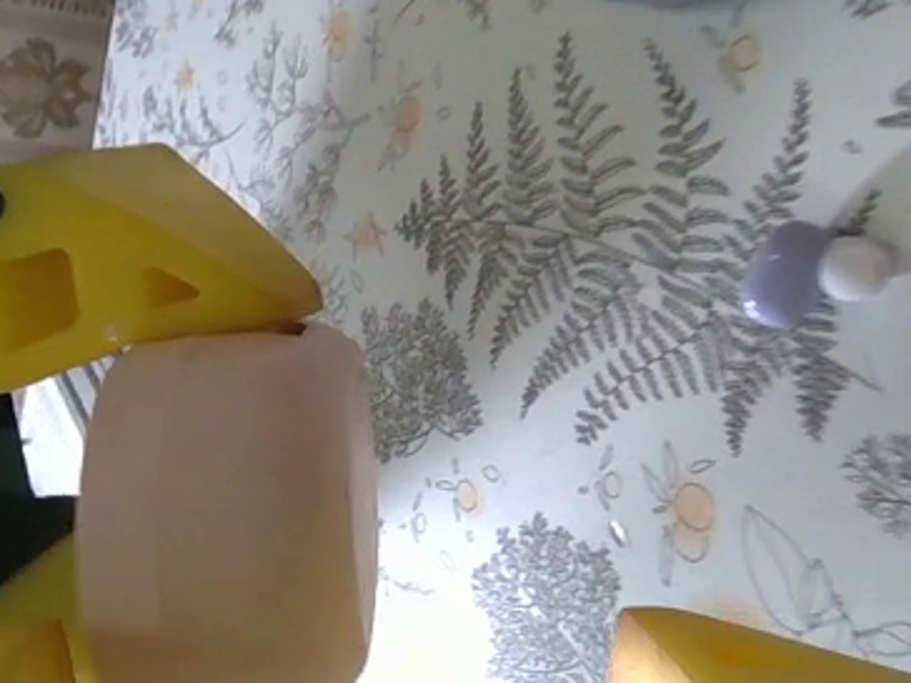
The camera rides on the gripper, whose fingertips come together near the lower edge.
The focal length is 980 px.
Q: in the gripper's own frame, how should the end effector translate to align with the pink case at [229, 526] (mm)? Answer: left 11 mm / up 13 mm
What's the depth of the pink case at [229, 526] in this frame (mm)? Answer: about 90 mm
